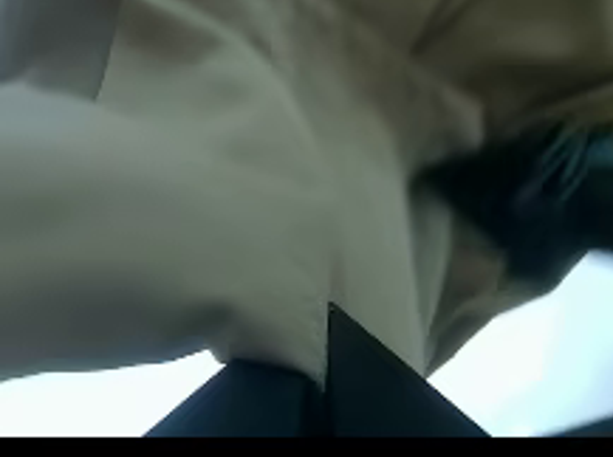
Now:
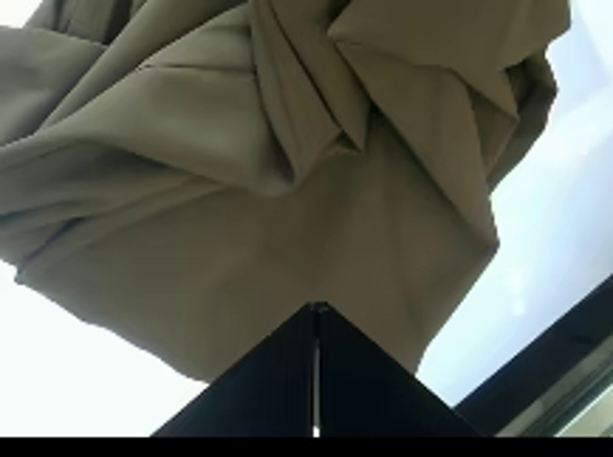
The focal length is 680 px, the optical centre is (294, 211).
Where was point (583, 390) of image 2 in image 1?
out of view
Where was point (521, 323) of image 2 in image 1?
out of view
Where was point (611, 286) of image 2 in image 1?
out of view
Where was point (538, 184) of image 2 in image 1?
out of view
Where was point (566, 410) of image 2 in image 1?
out of view
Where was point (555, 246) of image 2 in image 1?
out of view
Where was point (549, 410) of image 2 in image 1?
out of view
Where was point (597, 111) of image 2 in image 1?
out of view
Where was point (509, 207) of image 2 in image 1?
out of view
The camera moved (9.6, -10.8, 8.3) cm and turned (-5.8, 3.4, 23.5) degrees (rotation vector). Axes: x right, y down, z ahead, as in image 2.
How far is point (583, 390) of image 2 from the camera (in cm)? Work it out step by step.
In image 1: out of view, so can't triangulate
Depth by eye ~ 45.9 cm
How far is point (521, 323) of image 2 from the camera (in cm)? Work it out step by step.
In image 1: out of view, so can't triangulate
Depth by eye ~ 44.2 cm
